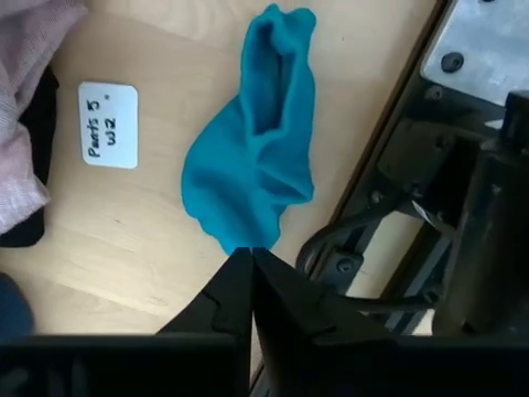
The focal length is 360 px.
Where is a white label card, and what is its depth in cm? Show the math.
Position in the image: (108, 126)
Opposite edges: (108, 83), (108, 165)
Span in pixels = 165 - 83 = 82 px
Physical span ≈ 5.0 cm
Distance = focal length · physical span / span in pixels = 360 · 5.0 / 82 = 22.0 cm
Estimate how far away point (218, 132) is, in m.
0.198
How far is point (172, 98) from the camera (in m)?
0.206
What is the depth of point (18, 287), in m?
0.268
